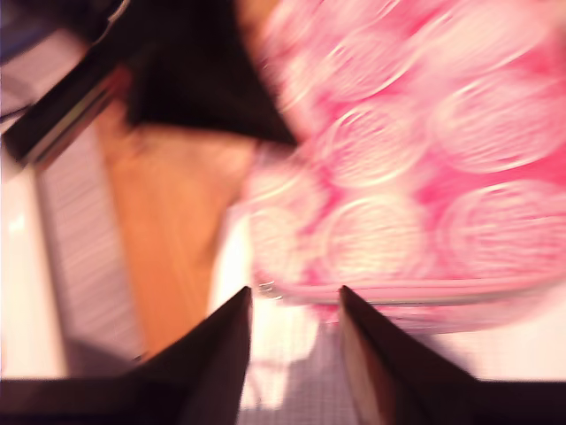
Q: Depth to the spot at <261, 356>, please. Round it. Use a full sentence.
A: From where the picture was taken, the spot at <261, 356> is about 0.29 m away.
Q: Work out how far the spot at <141, 259> is from the camera's viewpoint. Round it. Use a full sentence.
A: The image puts the spot at <141, 259> at a depth of 0.36 m.
Q: Distance of the spot at <179, 199> relative to the spot at <352, 81>? Round it. Use a full sentence.
A: The Euclidean distance from the spot at <352, 81> to the spot at <179, 199> measures 0.20 m.
Q: What distance separates the spot at <352, 81> from the camera? Round it. Use a full sentence.
A: From the viewpoint of this photo, the spot at <352, 81> is 0.25 m away.
Q: Range to the spot at <37, 16>? Round it. Use a full sentence.
A: Seen from the camera, the spot at <37, 16> lies at a depth of 0.17 m.
Q: Tell me the distance from the viewpoint to the spot at <196, 300>. Round it. Use a full sentence.
A: The spot at <196, 300> sits 0.32 m from the camera.
Q: Find the depth of the spot at <220, 152>. Round it. Use a full sentence.
A: In this image, the depth of the spot at <220, 152> is roughly 0.38 m.
